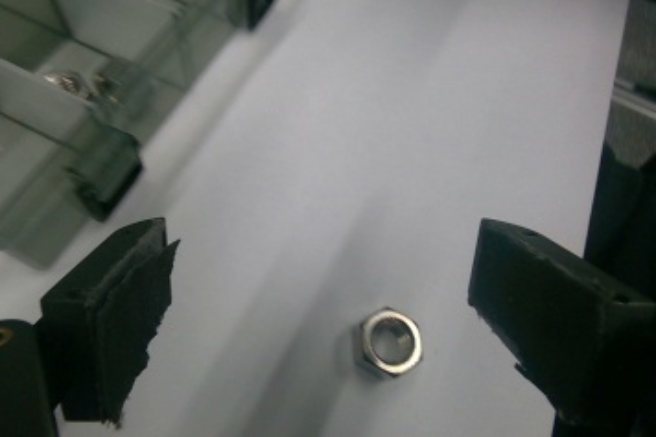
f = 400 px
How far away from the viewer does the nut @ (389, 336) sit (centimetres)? 14.1 centimetres.
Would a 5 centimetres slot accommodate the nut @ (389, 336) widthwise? Yes.
